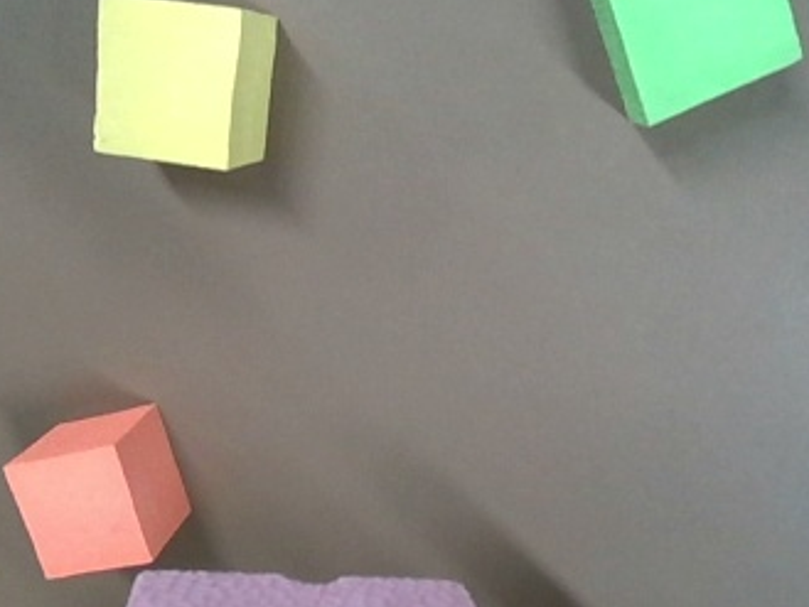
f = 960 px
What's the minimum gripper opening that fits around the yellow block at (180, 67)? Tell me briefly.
7.5 centimetres, roughly.
